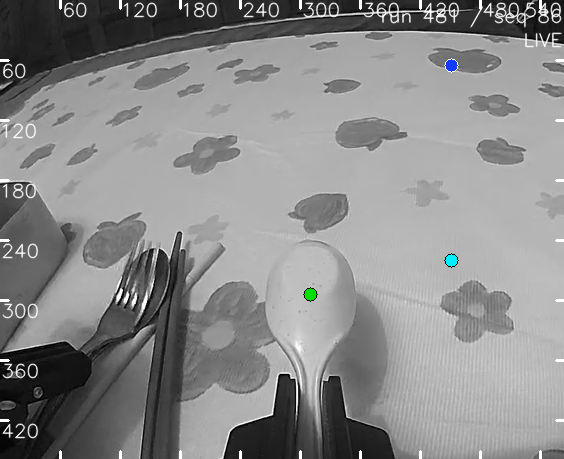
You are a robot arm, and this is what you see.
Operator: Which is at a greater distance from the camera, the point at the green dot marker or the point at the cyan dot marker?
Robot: The point at the cyan dot marker.
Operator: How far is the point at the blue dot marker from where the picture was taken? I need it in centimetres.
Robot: 40.4 centimeters.
